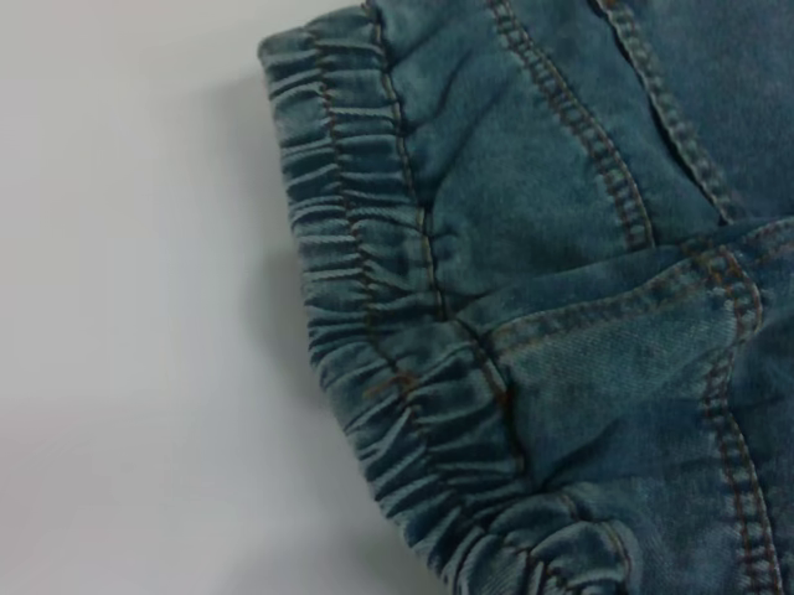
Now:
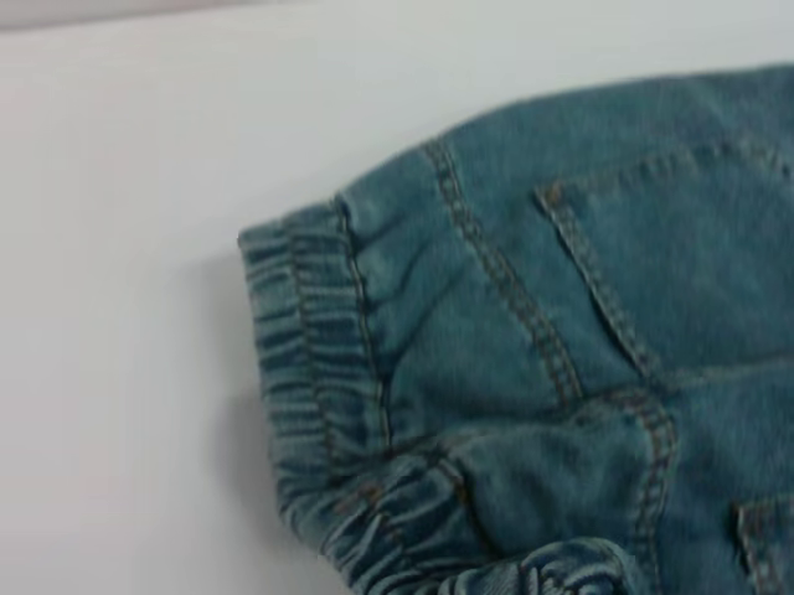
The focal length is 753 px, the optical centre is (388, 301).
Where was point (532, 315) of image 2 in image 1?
[588, 126]
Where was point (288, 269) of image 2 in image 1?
[316, 86]
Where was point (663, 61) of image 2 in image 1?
out of view
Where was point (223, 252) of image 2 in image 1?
[243, 74]
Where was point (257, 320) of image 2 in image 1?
[283, 145]
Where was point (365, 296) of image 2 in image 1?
[402, 117]
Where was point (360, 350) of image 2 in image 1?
[398, 175]
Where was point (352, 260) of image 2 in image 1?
[388, 76]
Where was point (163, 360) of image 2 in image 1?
[187, 190]
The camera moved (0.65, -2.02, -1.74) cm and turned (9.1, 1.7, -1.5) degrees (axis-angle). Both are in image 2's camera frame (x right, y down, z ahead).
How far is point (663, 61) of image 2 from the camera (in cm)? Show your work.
In image 1: out of view, so can't triangulate
Estimated depth ≈ 37.0 cm
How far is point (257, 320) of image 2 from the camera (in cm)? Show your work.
In image 1: (283, 145)
Lens distortion: small
With the camera's turn undone = (283, 145) rotated by (-9.1, -1.7, 1.5) degrees = (265, 263)
Shift in y = 263 - 320 = -57 px
Pixels from centre = 263 - 301 = -38 px
Depth = (focal length · move down - pixels from centre · move ahead) / shift = (753 · (-2.02) - (-38) · (-1.74)) / (-57) = (-1521.06 - 66.12) / (-57) = -1587.18 / (-57) = 27.8 cm
